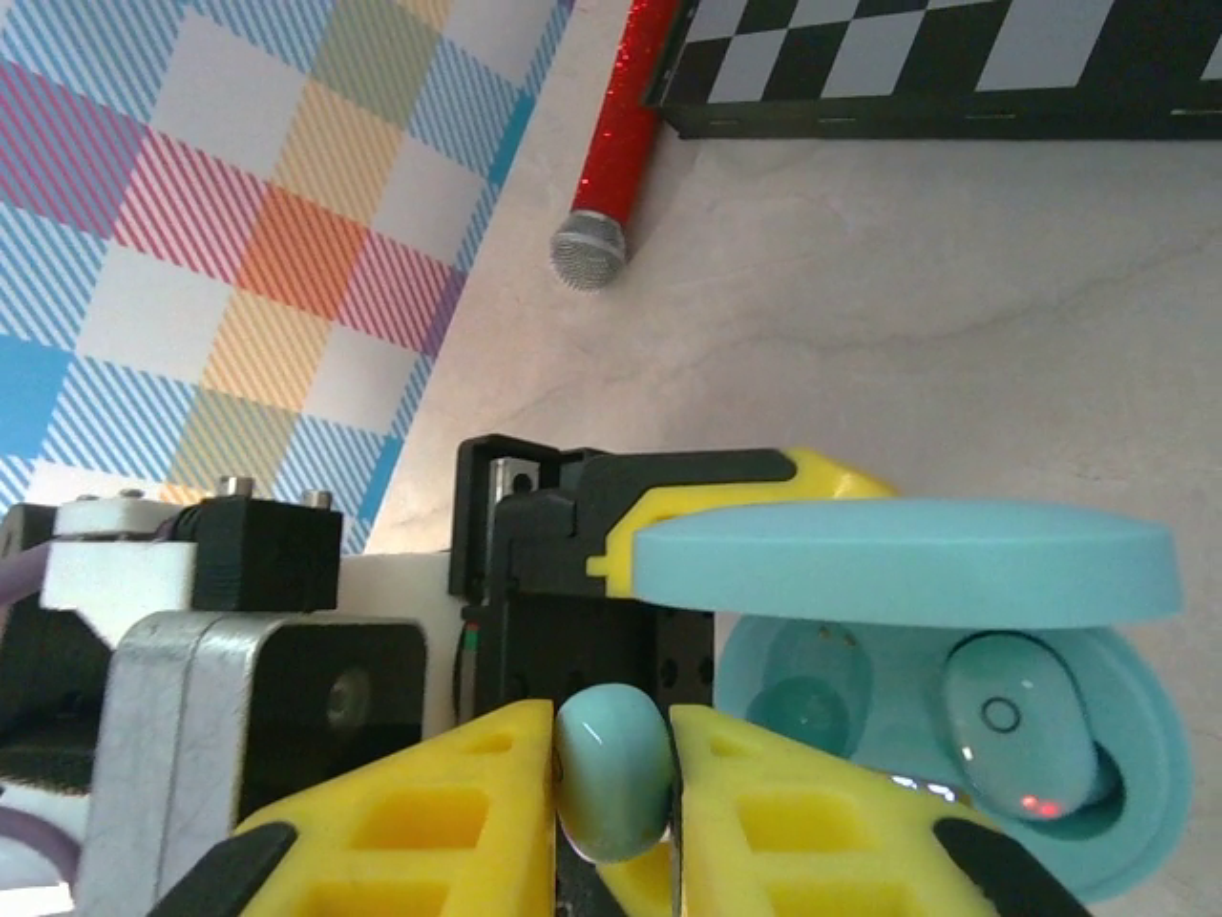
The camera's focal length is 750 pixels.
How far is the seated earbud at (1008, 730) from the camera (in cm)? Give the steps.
Actual span ≈ 1.5 cm
Edges: (955, 749), (1081, 705)
Span in pixels = sqrt((1081 - 955)^2 + (749 - 705)^2) = 133 px
Distance from the camera = focal length * actual span / span in pixels = 750 * 1.5 / 133 = 8.5 cm
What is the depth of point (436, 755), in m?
0.07
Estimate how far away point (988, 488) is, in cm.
31.3
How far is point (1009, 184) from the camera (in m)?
0.34
